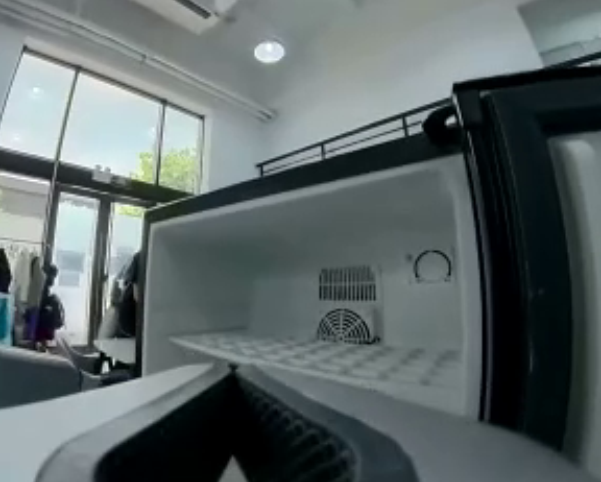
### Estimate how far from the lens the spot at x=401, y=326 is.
0.420 m or so.

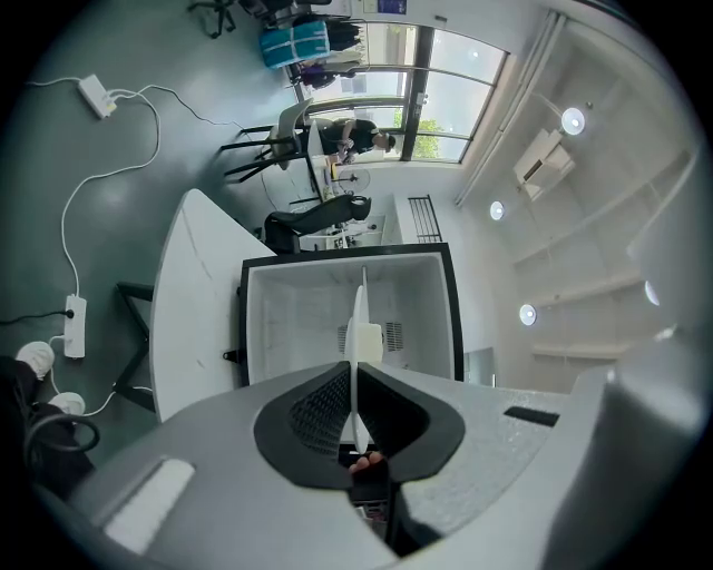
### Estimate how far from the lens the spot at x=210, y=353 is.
0.240 m or so.

